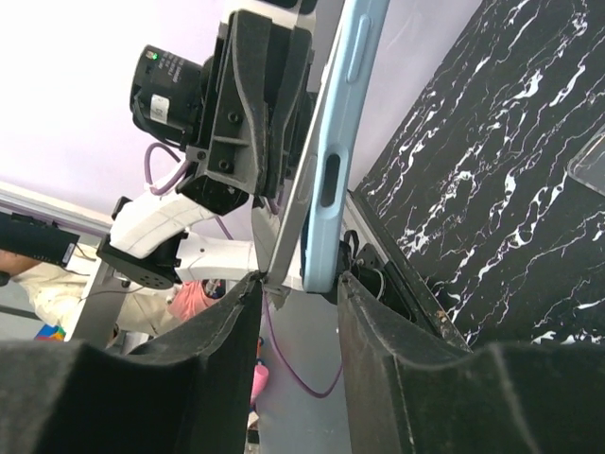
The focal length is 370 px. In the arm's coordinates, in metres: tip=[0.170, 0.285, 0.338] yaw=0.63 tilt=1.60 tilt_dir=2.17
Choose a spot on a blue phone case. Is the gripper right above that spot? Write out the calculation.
Blue phone case: at (362, 28)
Spot straight below the gripper: (299, 280)
Error right in the picture ~ 0.082 m
Error up in the picture ~ 0.027 m
Picture right, in the arm's axes = (cos(yaw), sin(yaw)) = (cos(0.63), sin(0.63)) = (0.808, 0.589)
Picture up, in the arm's axes = (-sin(yaw), cos(yaw)) = (-0.589, 0.808)
Move = error right * picture right + error up * picture up = 0.082 * (0.808, 0.589) + 0.027 * (-0.589, 0.808) = (0.050, 0.070) m
Target = tip + move = (0.170, 0.285) + (0.050, 0.070) = (0.220, 0.355) m
Length of the move = sqrt(0.050**2 + 0.070**2) = 0.086 m
Lined up (within 0.02 m)? 0.086 >= 0.02, so no
